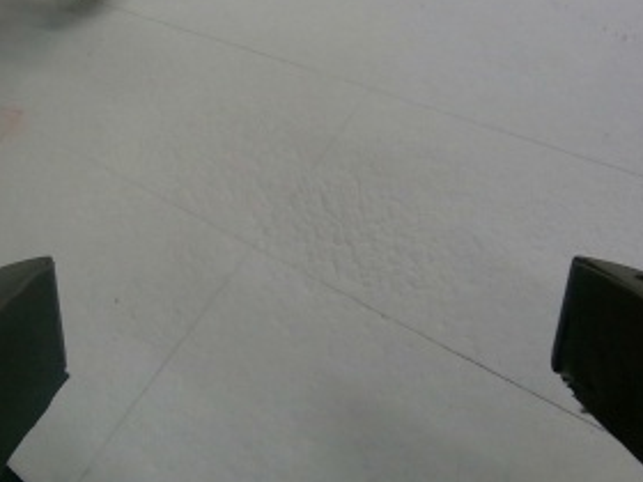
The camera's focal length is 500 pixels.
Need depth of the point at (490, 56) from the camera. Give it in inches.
9.1 inches

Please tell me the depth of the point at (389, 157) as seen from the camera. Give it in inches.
8.1 inches

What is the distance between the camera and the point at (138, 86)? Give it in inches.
9.5 inches

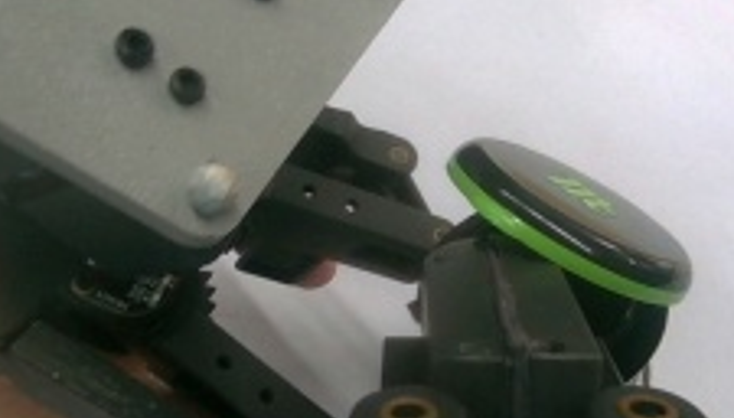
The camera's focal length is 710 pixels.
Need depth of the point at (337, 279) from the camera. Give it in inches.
9.8 inches

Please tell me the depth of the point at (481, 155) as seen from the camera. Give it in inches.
5.2 inches

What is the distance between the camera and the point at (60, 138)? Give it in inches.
2.5 inches

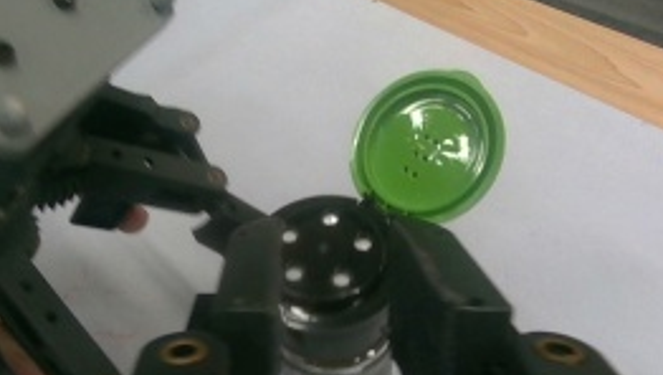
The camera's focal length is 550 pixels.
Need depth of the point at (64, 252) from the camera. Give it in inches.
10.6 inches

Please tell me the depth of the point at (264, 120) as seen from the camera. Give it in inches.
13.0 inches

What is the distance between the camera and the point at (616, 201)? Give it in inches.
10.8 inches

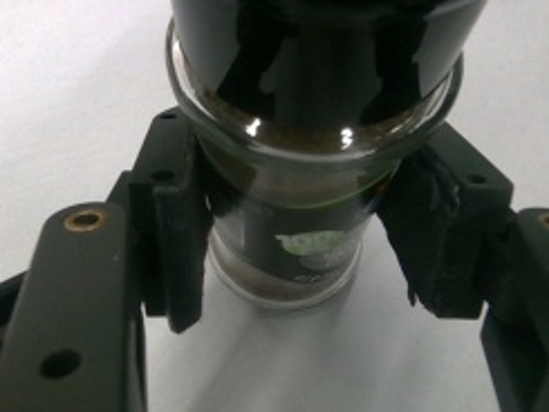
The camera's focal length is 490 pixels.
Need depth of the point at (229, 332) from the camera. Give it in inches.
4.9 inches

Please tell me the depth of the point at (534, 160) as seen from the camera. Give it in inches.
6.0 inches

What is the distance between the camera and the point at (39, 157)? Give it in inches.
5.8 inches

